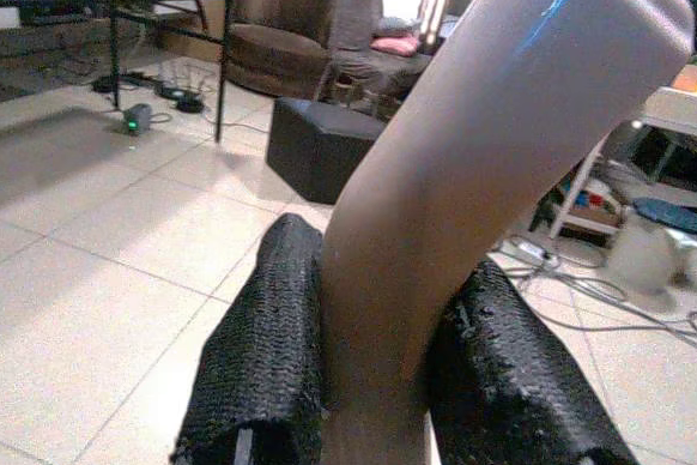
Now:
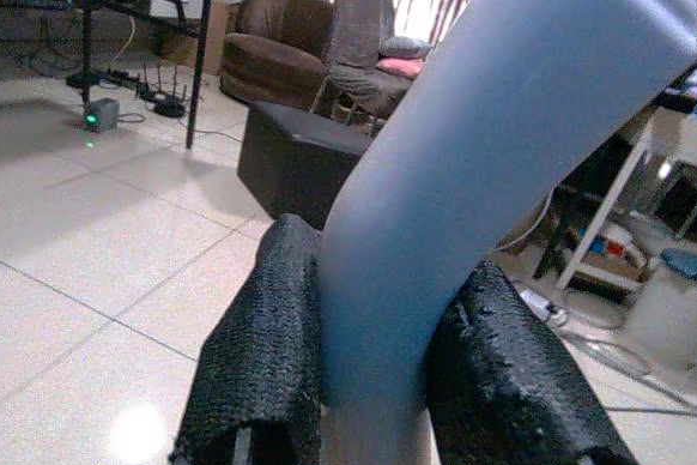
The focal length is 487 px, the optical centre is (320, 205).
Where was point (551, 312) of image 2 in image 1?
[545, 258]
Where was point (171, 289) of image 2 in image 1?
[243, 270]
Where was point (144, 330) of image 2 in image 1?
hidden
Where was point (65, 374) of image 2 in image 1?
[187, 342]
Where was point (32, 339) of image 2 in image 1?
[154, 319]
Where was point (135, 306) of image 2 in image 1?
[220, 286]
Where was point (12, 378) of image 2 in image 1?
[151, 348]
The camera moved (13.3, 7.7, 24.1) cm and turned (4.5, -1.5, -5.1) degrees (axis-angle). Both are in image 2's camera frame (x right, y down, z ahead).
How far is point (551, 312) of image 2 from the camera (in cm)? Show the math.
Match in image 1: (545, 258)
Lens distortion: small
Corrected for the turn = (545, 258) rotated by (-4.5, 1.5, 5.1) degrees = (556, 319)
Shift in y = 319 - 312 = 7 px, too small to triangulate
Estimated depth ≈ 136.2 cm
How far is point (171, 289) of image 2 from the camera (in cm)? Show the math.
Match in image 1: (243, 270)
Lens distortion: small
Corrected for the turn = (243, 270) rotated by (-4.5, 1.5, 5.1) degrees = (248, 302)
Shift in x = 248 - 171 = 77 px
Pixels from centre = 248 - 320 = -72 px
Depth = (focal length * move right - pixels from centre * move ahead) / shift = (487 * 13.3 - (-72) * 24.1) / 77 = (6477.1 - (-1735.2)) / 77 = 8212.3 / 77 = 106.7 cm
